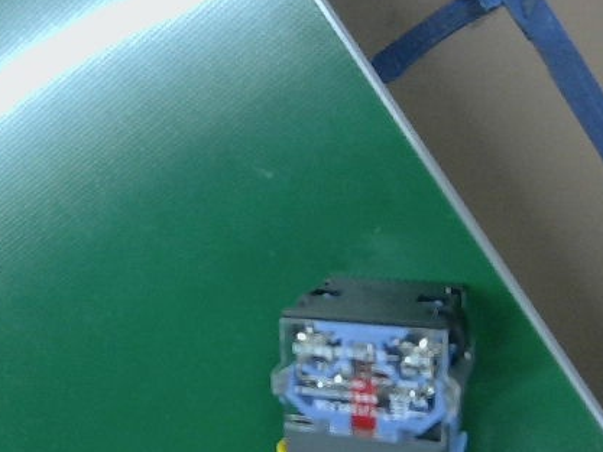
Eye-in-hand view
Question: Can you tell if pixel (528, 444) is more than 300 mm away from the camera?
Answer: no

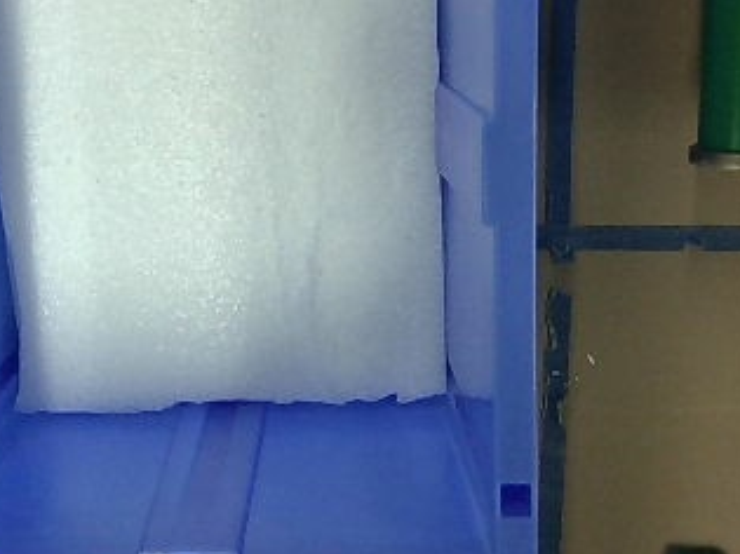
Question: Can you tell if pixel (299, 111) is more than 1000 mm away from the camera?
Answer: no

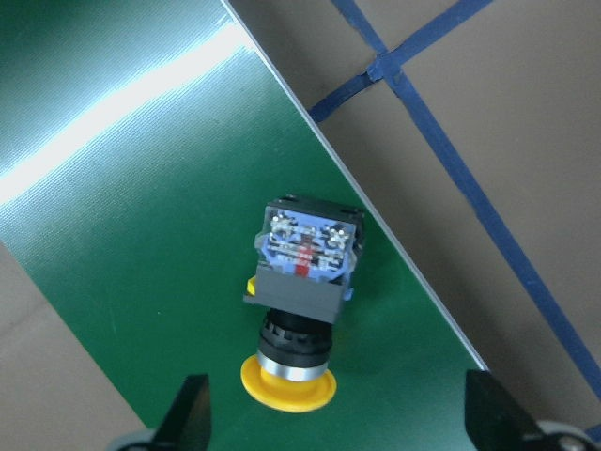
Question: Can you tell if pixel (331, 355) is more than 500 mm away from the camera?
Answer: no

